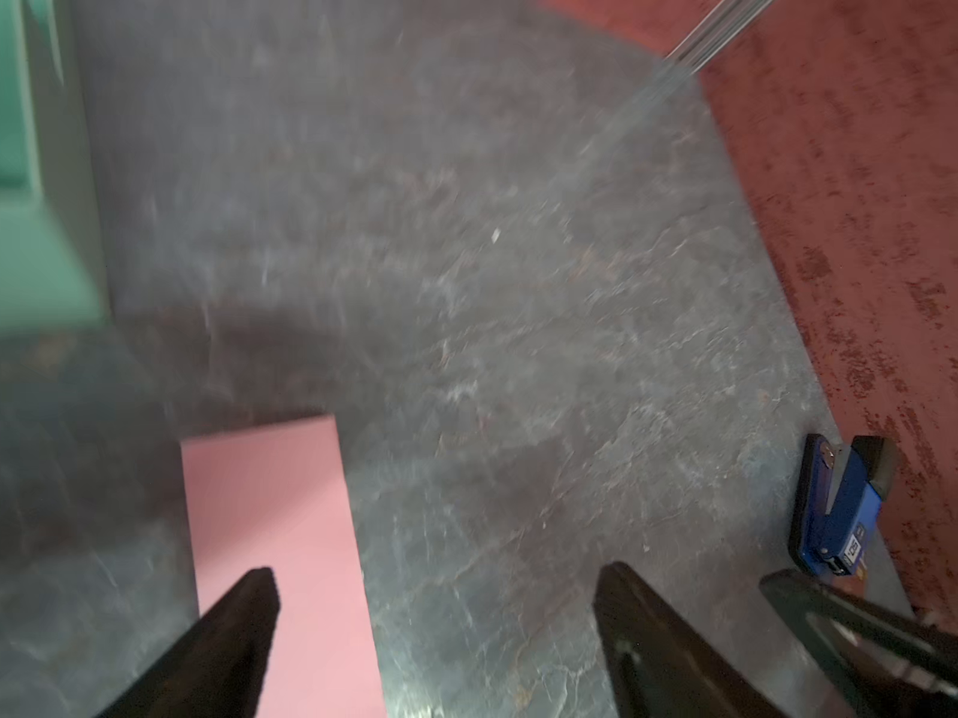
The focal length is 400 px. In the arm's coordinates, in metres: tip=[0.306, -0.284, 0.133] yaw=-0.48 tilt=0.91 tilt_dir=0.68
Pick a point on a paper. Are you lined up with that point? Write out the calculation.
Paper: at (270, 528)
Where the gripper would land, going straight down: (323, 544)
Offset right in the picture ≈ -0.025 m
Offset up in the picture ≈ 0.007 m
Picture right, in the arm's axes = (cos(yaw), sin(yaw)) = (cos(-0.48), sin(-0.48)) = (0.887, -0.462)
Picture up, in the arm's axes = (-sin(yaw), cos(yaw)) = (0.462, 0.887)
Move = offset right × picture right + offset up × picture up = -0.025 × (0.887, -0.462) + 0.007 × (0.462, 0.887) = (-0.019, 0.018) m
Target = tip + move = (0.306, -0.284) + (-0.019, 0.018) = (0.287, -0.266) m
Distance to move = √((-0.019)² + 0.018²) = 0.026 m
Lined up (within 0.02 m)? 0.026 ≥ 0.02, so no
